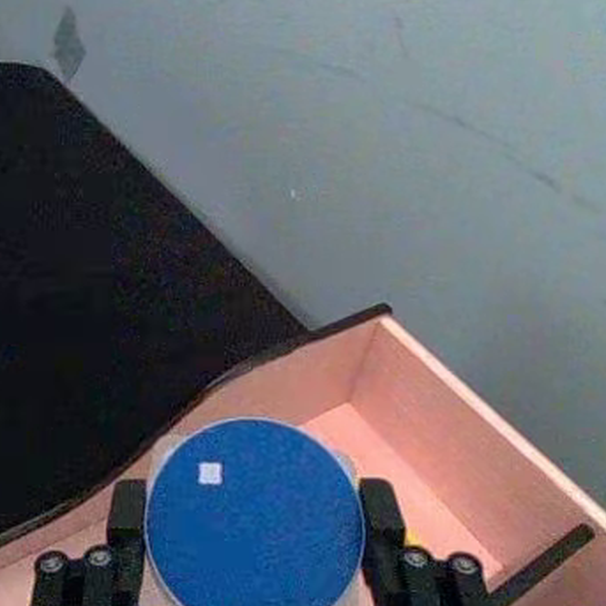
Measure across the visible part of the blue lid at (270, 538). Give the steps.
Real size ≈ 4.7 cm
Edges: (162, 466), (345, 588)
Size in the image = sqrt((345 - 162)^2 + (588 - 466)^2) = 220 px
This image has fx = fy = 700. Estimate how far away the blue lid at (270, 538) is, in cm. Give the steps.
Distance = focal length * real size / size in the image = 700 * 4.7 / 220 = 15.0 cm
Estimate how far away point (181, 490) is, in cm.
15.3
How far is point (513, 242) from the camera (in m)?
0.335
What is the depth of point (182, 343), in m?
0.454
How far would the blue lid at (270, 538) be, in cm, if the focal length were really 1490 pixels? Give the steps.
Distance = focal length * real size / size in the image = 1490 * 4.7 / 220 = 31.8 cm
